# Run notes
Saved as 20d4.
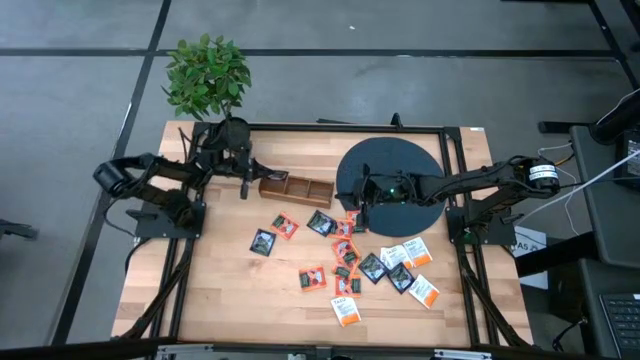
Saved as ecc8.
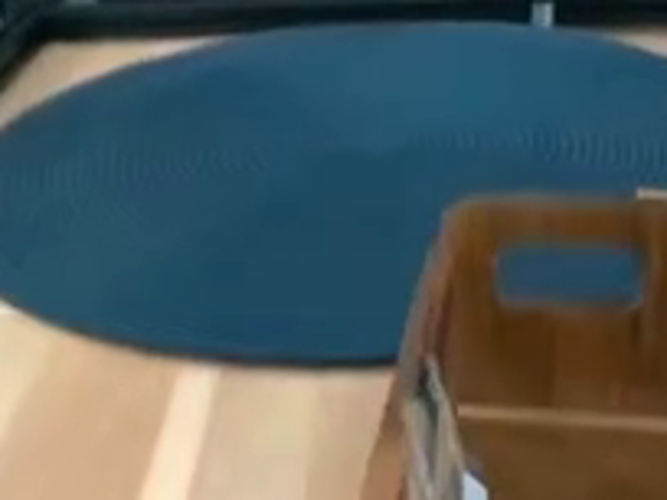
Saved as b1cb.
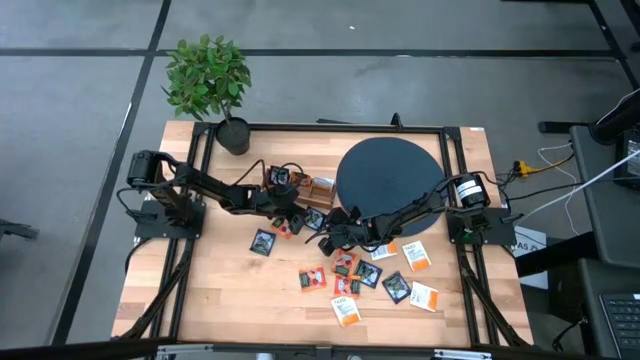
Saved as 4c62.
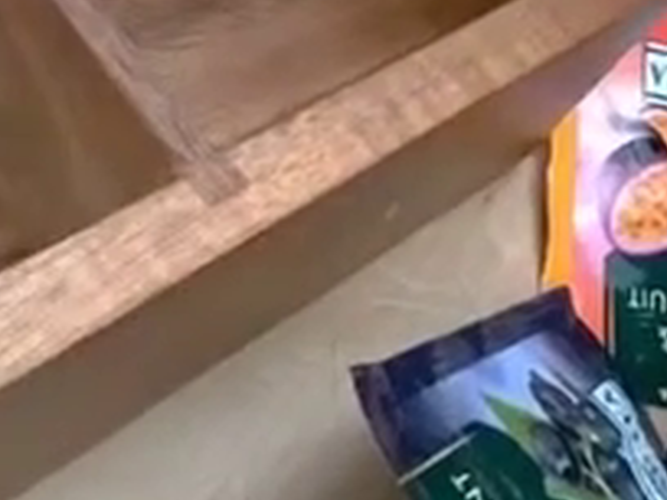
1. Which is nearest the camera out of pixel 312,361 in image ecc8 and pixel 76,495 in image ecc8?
pixel 76,495 in image ecc8
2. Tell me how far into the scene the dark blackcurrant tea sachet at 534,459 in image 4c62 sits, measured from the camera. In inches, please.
5.0 in
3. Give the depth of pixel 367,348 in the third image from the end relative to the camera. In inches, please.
13.5 in
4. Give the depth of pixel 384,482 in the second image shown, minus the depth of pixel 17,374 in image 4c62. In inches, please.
5.3 in
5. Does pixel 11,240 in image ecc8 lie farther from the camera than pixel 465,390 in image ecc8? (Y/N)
Y
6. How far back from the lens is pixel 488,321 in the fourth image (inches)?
5.6 in
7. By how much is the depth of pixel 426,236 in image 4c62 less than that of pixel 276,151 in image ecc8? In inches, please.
13.2 in
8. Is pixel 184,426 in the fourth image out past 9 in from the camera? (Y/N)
N
